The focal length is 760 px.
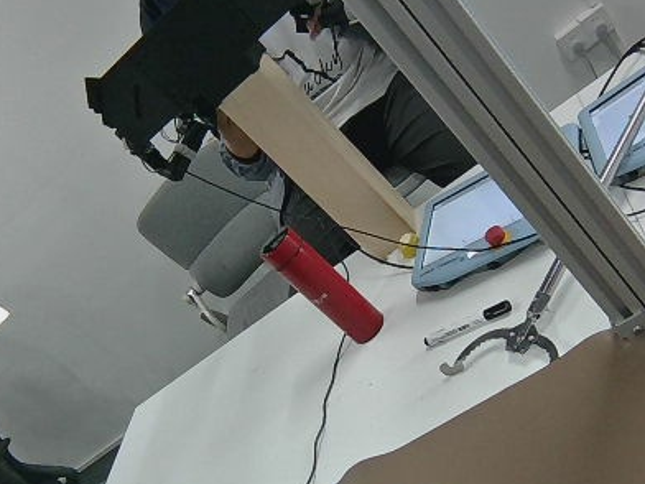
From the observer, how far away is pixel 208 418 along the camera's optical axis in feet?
4.79

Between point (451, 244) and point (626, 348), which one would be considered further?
point (451, 244)

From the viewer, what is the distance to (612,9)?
2.39m

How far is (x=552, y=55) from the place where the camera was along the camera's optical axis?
8.129 ft

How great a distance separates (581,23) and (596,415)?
2046mm

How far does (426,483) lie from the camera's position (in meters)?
0.73

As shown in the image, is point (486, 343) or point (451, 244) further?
point (451, 244)

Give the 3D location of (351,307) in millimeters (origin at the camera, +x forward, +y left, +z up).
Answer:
(1196, -46, -103)

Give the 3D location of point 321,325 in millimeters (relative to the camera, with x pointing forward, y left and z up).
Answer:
(1385, 1, -152)

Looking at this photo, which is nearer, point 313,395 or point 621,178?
point 621,178

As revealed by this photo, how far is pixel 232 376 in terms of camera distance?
4.976 ft

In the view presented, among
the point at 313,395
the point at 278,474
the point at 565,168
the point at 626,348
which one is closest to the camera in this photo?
the point at 565,168

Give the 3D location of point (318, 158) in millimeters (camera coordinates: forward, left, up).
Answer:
(1297, 6, 139)

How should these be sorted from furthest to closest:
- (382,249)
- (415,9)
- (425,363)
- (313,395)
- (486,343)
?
(382,249) > (313,395) > (425,363) > (486,343) > (415,9)

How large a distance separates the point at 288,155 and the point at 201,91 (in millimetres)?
171

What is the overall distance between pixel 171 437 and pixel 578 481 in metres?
1.07

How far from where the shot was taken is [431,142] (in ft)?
5.24

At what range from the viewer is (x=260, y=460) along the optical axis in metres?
1.21

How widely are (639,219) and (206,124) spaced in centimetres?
70.7

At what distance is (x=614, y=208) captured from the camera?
23.28 inches

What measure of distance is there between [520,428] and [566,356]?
84 mm

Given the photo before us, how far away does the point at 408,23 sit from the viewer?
526mm

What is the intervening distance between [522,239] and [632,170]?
17.2 centimetres
